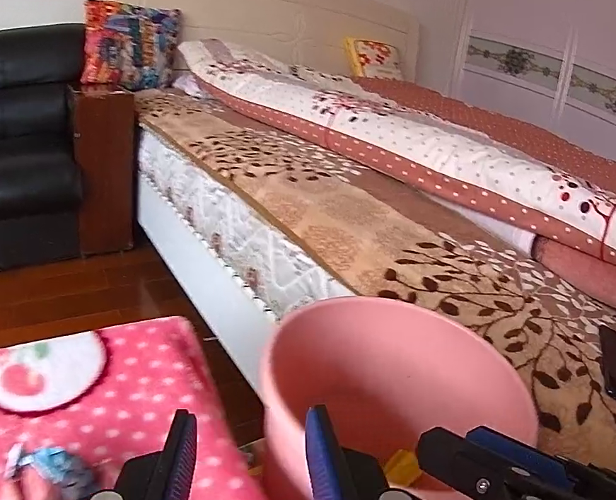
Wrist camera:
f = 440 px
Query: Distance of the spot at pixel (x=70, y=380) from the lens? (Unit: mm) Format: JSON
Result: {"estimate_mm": 271}
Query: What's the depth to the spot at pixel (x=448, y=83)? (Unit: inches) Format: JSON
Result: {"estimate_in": 112.2}
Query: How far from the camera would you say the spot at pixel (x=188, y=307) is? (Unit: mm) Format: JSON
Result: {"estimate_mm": 1199}
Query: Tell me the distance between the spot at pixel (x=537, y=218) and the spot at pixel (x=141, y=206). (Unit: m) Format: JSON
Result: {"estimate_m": 1.164}
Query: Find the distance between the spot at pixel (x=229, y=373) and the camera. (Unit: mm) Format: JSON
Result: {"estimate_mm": 989}
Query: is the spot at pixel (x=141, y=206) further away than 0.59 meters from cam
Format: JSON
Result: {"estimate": true}
